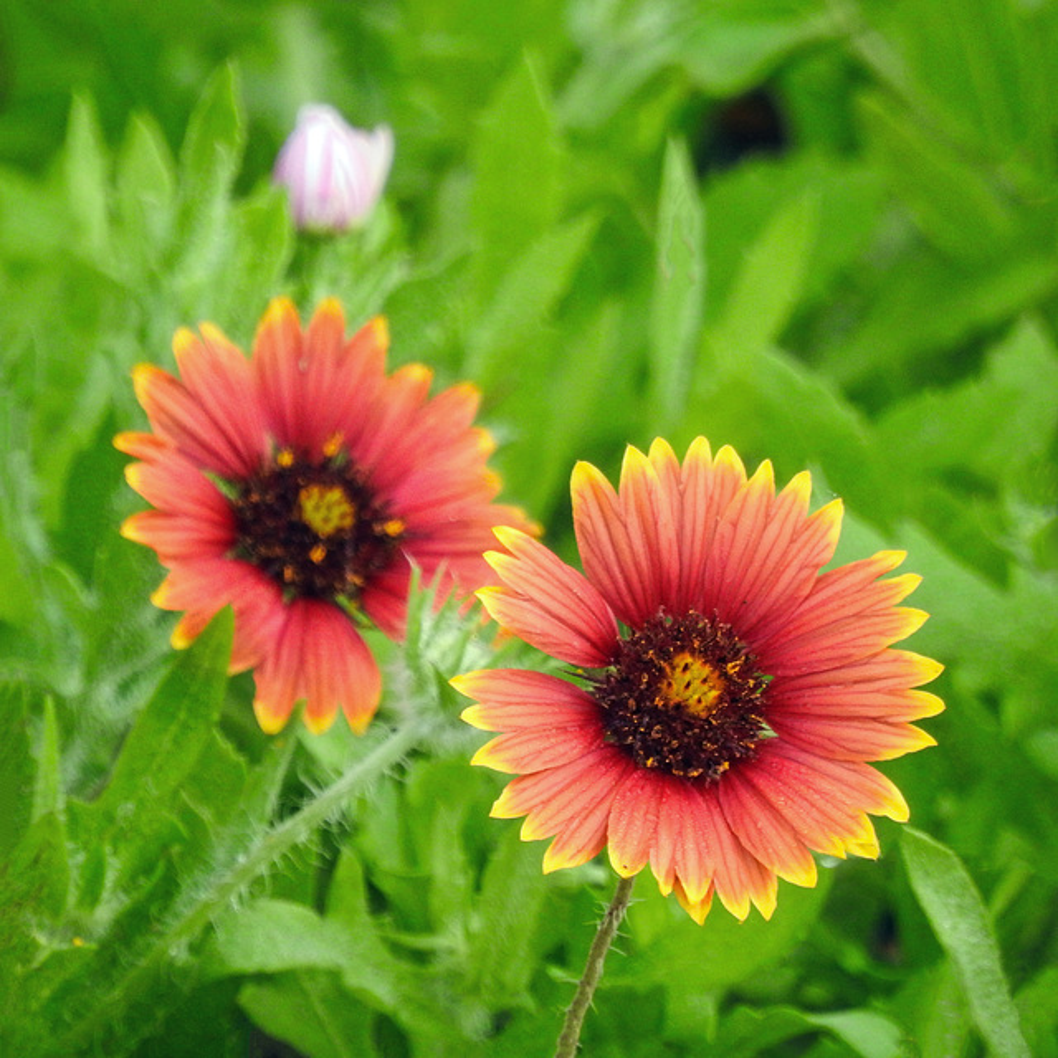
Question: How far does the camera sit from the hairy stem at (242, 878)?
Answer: 245 mm.

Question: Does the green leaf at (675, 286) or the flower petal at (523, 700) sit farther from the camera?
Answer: The green leaf.

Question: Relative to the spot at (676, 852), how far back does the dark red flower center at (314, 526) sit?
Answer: 59 mm.

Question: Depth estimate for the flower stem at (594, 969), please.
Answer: 222 mm.

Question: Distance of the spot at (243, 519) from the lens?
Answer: 282 mm.

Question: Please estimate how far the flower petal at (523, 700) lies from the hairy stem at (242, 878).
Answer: 44 mm.

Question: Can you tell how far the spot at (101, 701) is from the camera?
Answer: 282 mm.

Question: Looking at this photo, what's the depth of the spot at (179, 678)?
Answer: 252 mm.

